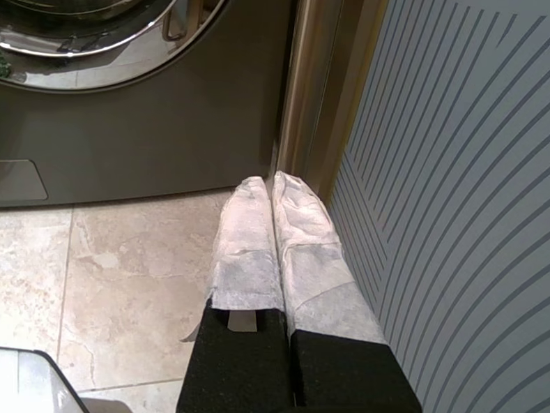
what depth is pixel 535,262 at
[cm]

The camera sees pixel 535,262 at a depth of 21.0 cm.

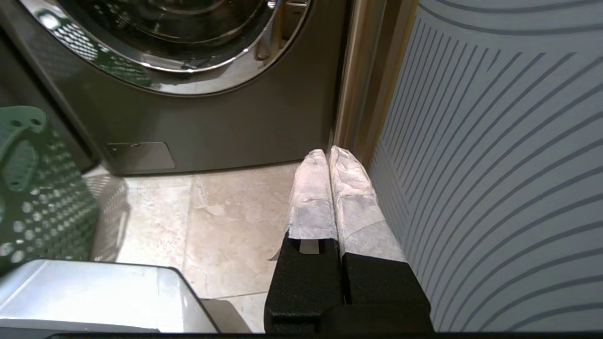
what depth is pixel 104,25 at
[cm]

The camera sees pixel 104,25 at a depth of 58.3 cm.

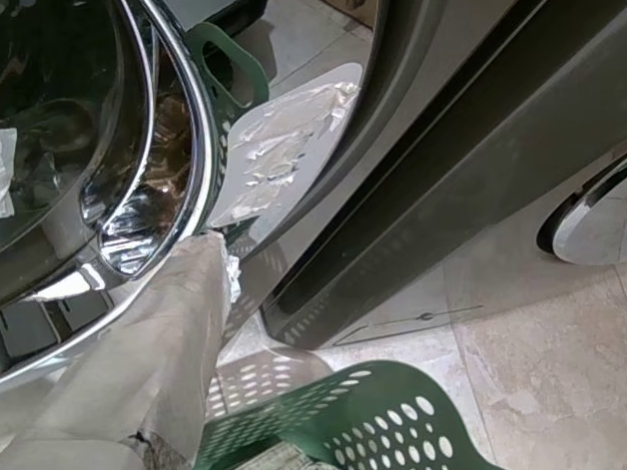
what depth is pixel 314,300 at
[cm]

The camera sees pixel 314,300 at a depth of 62.2 cm.

